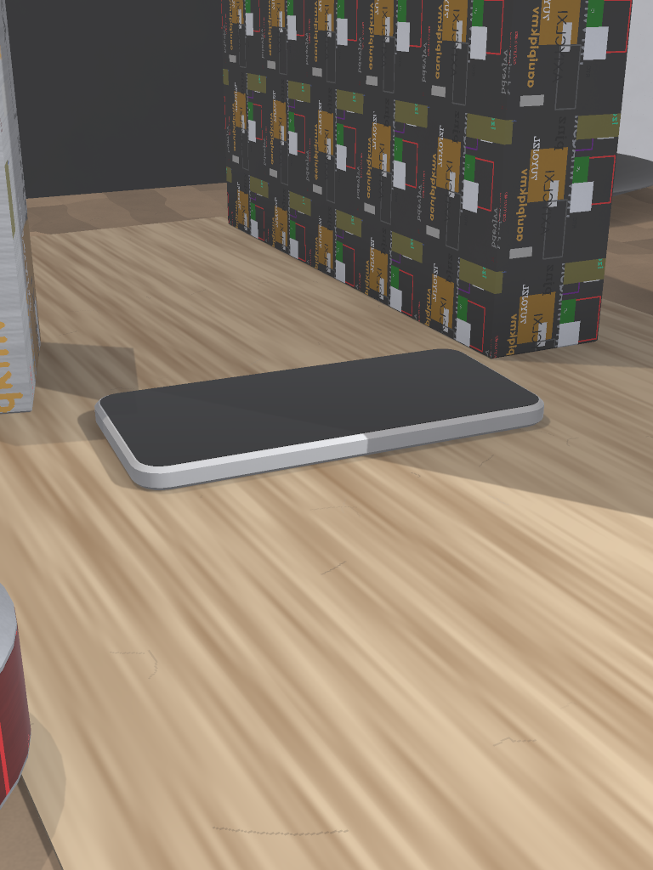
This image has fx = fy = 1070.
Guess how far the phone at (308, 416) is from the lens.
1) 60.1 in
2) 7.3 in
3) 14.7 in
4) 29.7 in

3) 14.7 in

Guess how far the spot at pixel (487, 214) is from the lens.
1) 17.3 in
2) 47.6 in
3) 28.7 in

1) 17.3 in

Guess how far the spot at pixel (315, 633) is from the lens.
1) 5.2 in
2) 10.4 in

2) 10.4 in

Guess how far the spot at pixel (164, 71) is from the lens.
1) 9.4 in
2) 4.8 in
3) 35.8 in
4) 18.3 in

3) 35.8 in

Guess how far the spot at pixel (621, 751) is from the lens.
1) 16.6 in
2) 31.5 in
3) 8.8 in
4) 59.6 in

3) 8.8 in

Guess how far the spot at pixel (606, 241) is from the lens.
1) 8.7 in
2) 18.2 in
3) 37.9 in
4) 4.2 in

2) 18.2 in

